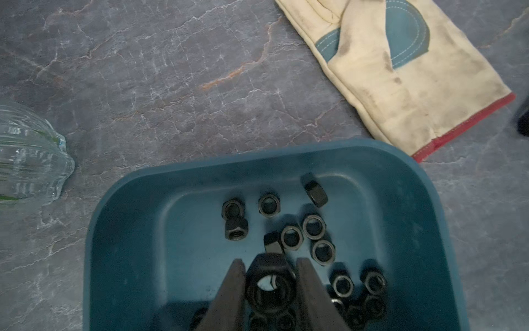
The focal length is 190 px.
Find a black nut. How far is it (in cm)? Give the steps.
Location: (315, 191)
Opposite edges: (309, 182), (323, 204)
Size in the image = √((323 - 309)² + (204 - 182)²) = 26 px
Physical size ≈ 2.3 cm
Distance from the camera = focal length × physical size / size in the image = 190 × 2.3 / 26 = 16.8 cm
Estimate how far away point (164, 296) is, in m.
0.186
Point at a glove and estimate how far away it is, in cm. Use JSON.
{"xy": [405, 67], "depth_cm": 18.9}
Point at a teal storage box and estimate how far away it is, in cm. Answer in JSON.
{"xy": [160, 255], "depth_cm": 19.1}
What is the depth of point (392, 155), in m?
0.127
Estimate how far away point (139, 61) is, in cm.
22.7
